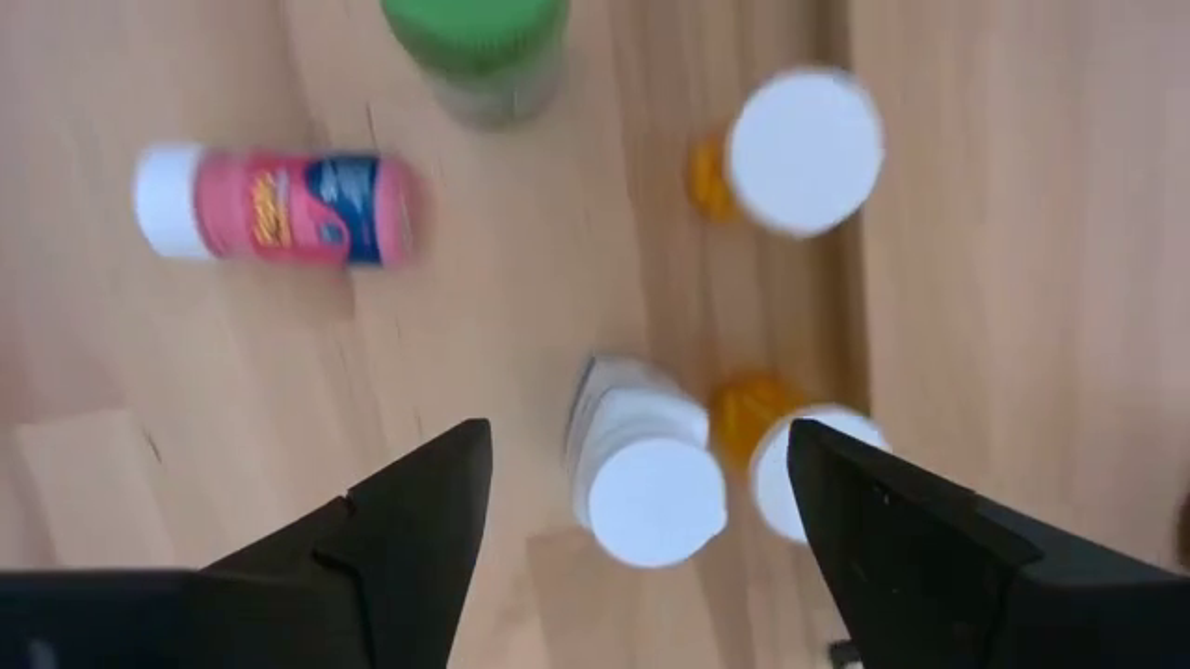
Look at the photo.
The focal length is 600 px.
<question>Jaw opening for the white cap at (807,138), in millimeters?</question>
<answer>44 millimeters.</answer>
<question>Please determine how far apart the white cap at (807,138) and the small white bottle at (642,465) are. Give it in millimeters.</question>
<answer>101 millimeters.</answer>
